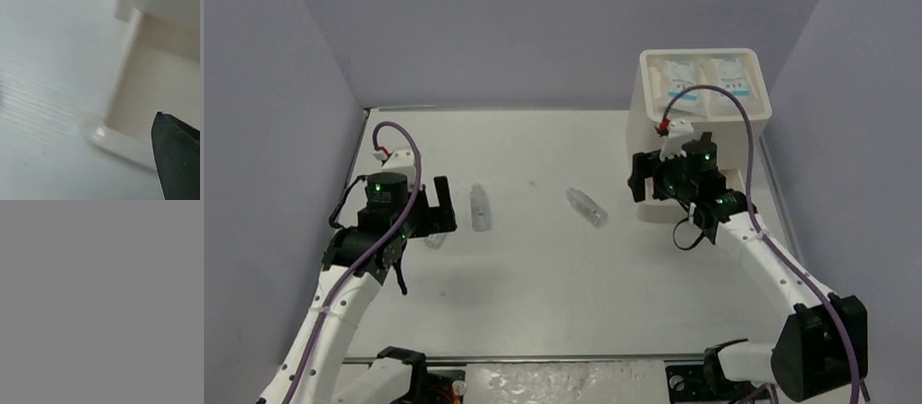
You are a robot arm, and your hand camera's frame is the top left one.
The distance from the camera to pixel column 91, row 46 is 13.3 inches.
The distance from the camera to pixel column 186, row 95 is 13.2 inches.
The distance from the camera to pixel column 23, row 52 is 13.1 inches.
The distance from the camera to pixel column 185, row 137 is 4.6 inches.
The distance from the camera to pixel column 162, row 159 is 5.5 inches.
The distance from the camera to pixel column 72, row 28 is 13.3 inches.
